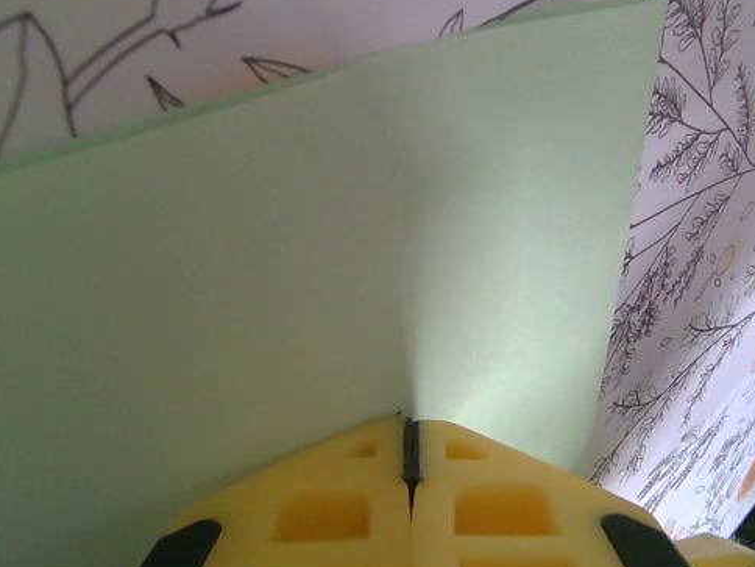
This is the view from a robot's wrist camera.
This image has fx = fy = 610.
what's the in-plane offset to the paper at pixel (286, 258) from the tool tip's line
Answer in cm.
left 1, up 4
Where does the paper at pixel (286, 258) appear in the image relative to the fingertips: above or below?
above
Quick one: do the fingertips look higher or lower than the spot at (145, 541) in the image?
higher
